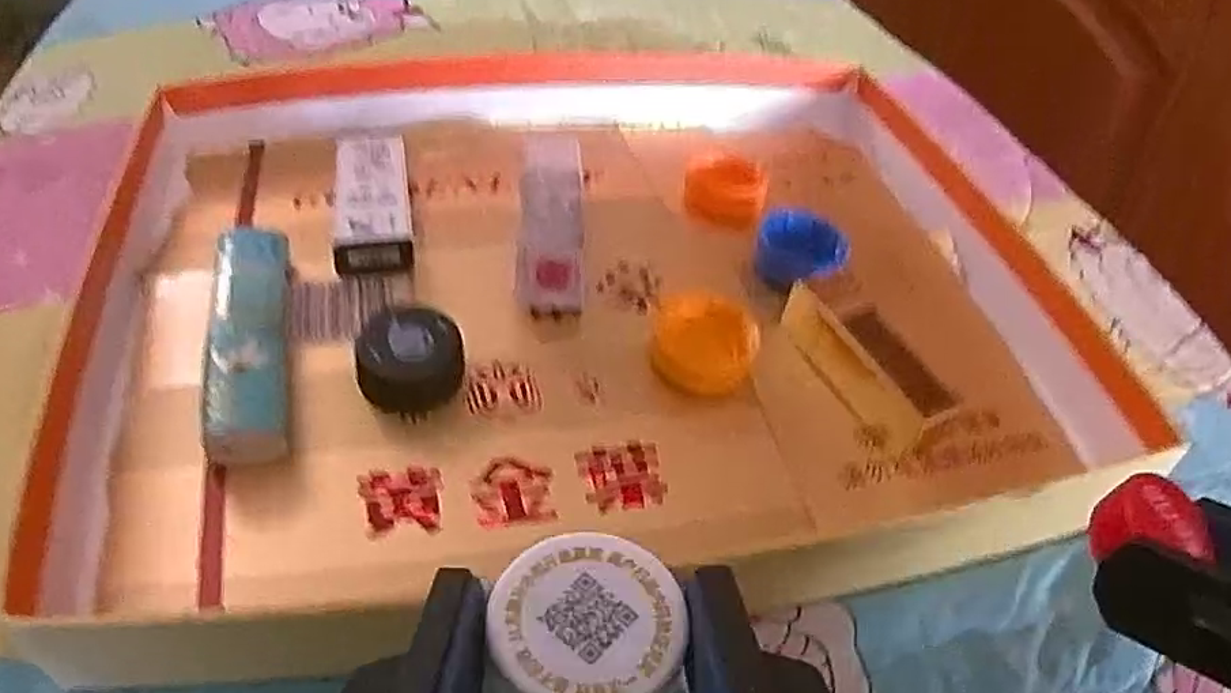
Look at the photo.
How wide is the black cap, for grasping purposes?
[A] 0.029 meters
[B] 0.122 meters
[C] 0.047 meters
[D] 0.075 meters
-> A
